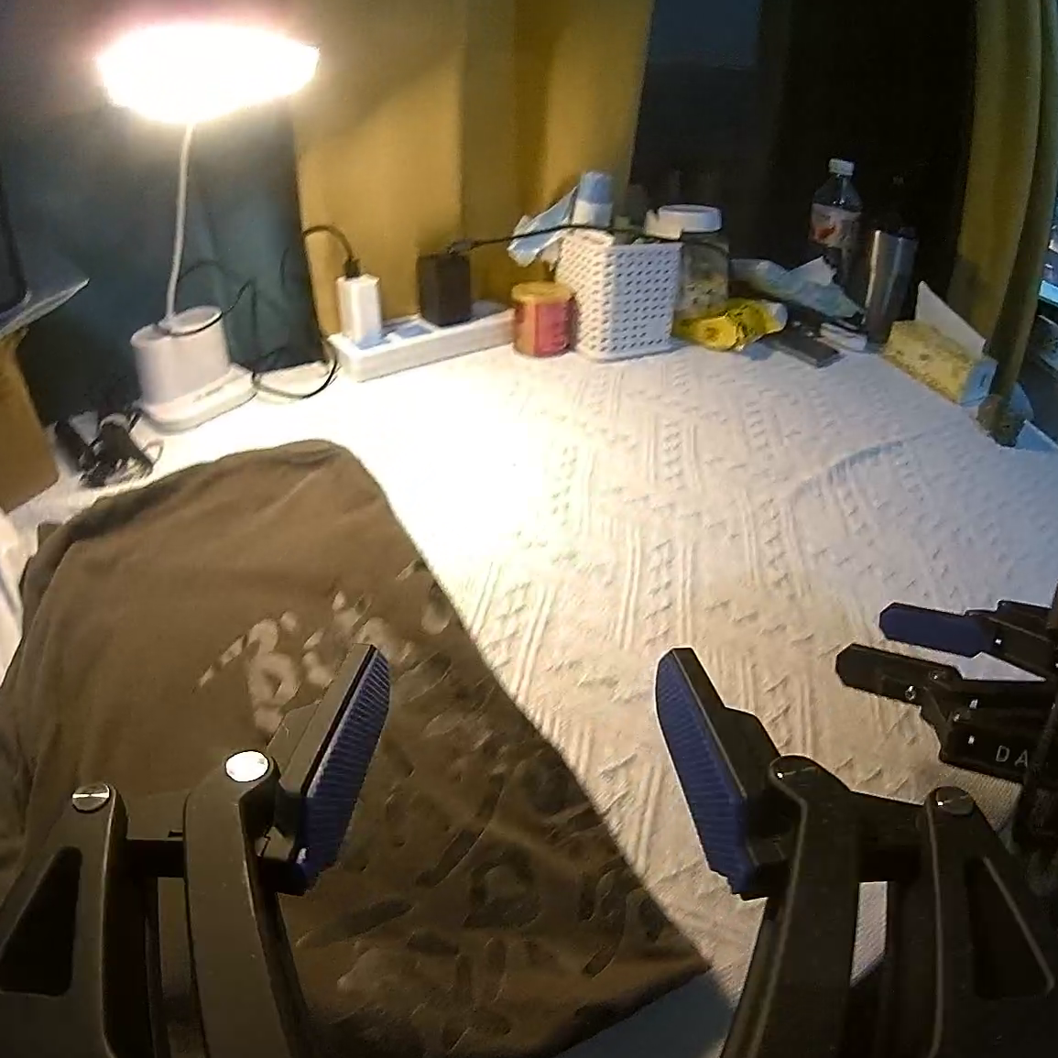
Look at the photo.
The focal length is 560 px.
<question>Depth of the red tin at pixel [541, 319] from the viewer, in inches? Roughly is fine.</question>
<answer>19</answer>
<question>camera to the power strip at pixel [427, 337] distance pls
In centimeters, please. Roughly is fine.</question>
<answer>49</answer>
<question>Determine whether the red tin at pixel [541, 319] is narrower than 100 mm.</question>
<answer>Yep.</answer>
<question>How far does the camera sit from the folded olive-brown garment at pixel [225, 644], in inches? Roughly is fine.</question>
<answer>9</answer>
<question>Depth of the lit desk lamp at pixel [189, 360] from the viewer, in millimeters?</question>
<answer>412</answer>
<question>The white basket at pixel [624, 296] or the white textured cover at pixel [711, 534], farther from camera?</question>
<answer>white basket</answer>
